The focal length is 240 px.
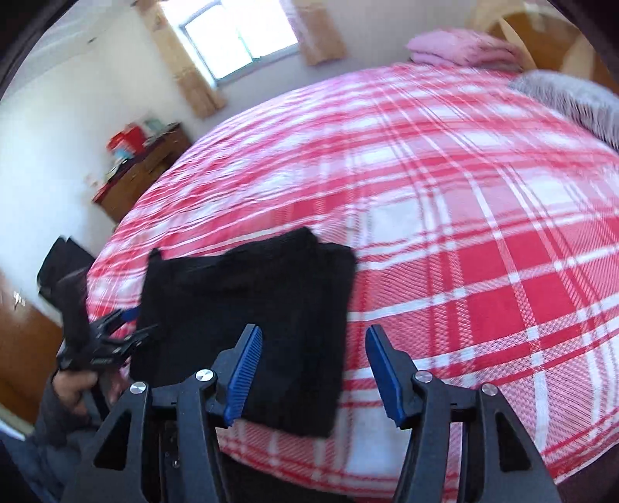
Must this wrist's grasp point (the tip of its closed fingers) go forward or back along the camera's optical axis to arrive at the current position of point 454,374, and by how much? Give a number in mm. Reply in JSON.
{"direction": "back", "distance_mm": 25}

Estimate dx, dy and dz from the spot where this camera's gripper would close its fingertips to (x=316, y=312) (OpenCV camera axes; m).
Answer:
(0.003, -0.001, 0.050)

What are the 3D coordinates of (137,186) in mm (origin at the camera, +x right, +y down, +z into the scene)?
(-1581, -724, 1663)

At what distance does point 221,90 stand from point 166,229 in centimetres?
223.1

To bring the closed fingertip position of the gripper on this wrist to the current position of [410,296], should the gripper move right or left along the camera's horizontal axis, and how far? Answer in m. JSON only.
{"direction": "right", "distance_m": 0.069}

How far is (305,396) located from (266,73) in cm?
243.9

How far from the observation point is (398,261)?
7.15 inches

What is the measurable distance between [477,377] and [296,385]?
11.6 cm

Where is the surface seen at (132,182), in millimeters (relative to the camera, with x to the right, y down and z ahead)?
(-1603, -748, 1602)

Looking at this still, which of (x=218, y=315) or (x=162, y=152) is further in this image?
(x=162, y=152)

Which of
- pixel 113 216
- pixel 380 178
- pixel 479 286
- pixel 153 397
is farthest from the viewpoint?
pixel 113 216

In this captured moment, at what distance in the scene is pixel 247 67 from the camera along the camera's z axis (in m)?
1.609

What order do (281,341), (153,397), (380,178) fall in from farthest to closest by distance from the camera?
(380,178), (281,341), (153,397)

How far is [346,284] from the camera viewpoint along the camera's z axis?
0.614ft

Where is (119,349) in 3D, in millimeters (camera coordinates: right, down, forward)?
(-187, 81, 165)

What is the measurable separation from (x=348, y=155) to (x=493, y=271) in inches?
10.51

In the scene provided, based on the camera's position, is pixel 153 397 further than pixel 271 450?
No

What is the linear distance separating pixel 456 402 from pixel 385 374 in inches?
1.23

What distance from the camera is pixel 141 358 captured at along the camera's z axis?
0.206 metres

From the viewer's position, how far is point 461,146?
0.825 ft

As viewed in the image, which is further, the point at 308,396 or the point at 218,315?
the point at 218,315

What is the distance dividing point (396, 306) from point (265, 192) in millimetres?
274

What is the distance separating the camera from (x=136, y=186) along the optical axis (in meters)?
1.652

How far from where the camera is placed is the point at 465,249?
15.4cm

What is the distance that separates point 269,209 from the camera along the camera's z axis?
1.025ft

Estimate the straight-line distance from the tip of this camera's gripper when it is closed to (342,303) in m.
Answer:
0.054

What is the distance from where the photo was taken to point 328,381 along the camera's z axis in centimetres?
14.5
